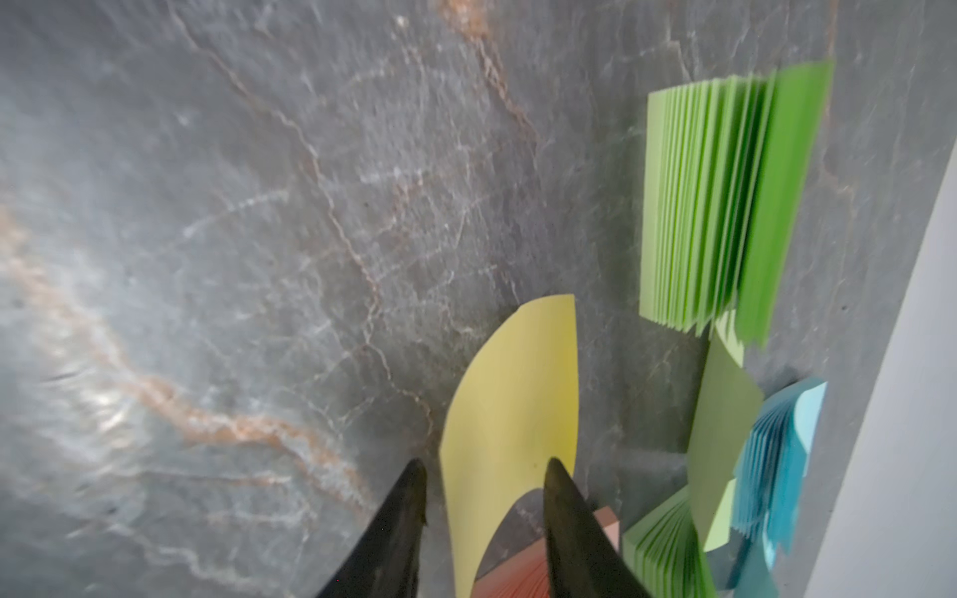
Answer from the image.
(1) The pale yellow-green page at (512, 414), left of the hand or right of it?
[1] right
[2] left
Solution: [1]
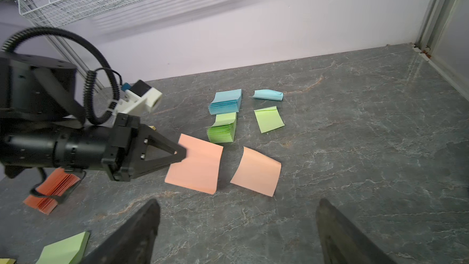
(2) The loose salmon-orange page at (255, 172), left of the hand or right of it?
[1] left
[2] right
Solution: [2]
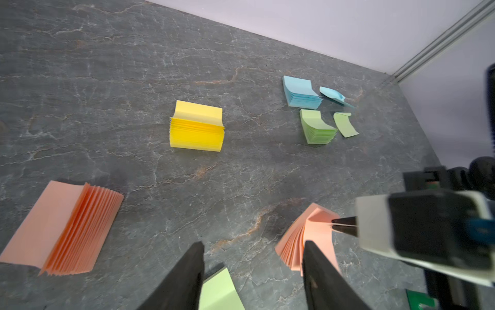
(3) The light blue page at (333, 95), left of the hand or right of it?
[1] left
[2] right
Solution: [2]
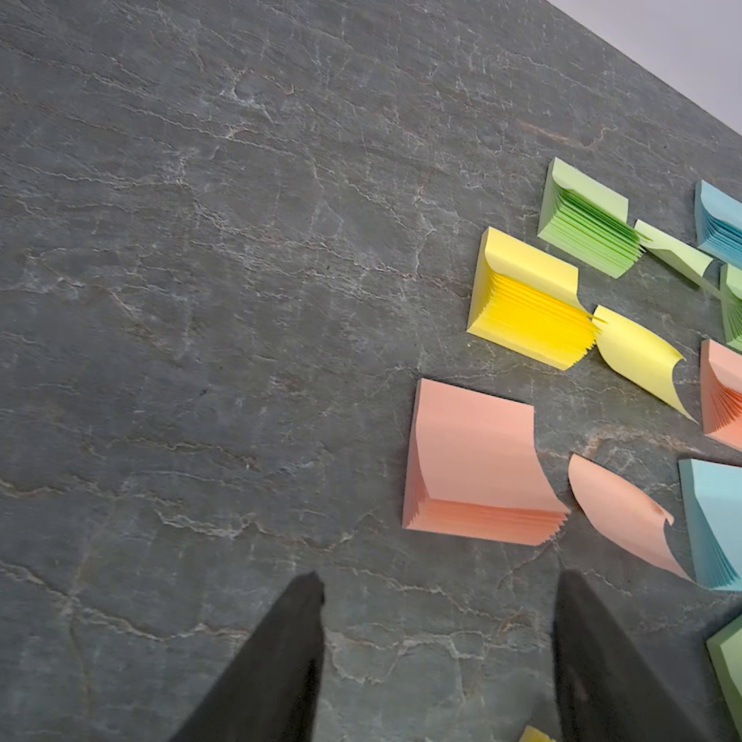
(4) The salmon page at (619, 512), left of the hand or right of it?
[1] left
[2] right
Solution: [2]
